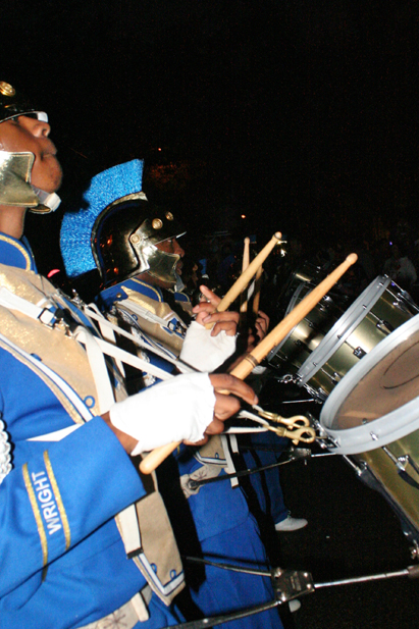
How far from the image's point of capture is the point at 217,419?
54.9 inches

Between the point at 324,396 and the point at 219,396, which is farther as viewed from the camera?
the point at 324,396

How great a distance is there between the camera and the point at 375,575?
1.62 m

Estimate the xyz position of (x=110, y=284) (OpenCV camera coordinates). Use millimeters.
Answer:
(-729, -221, 3632)

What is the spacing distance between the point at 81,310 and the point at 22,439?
0.52 metres

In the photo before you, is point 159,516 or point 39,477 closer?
point 39,477

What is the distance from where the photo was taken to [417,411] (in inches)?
59.8

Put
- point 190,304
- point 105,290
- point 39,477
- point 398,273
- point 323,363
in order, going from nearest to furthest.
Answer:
point 39,477, point 323,363, point 105,290, point 190,304, point 398,273

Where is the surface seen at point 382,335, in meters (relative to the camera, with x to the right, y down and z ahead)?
(0.78, 0.09, 2.21)

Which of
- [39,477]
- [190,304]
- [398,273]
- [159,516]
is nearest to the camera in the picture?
[39,477]

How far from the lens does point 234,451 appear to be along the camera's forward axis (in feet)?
10.2

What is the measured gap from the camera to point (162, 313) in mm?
3588

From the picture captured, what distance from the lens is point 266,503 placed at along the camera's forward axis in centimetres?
438

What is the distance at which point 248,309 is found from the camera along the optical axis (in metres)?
3.26

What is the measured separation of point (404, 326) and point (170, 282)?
2.43 meters

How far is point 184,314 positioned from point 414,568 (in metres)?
3.18

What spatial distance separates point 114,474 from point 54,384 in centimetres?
34

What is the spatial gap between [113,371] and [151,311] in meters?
1.83

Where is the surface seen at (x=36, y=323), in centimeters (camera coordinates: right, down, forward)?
(-53, 3, 150)

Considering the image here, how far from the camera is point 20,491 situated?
1.18m

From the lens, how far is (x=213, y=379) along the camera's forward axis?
1.35m

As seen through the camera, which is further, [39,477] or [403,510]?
[403,510]

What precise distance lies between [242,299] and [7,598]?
2.12 meters
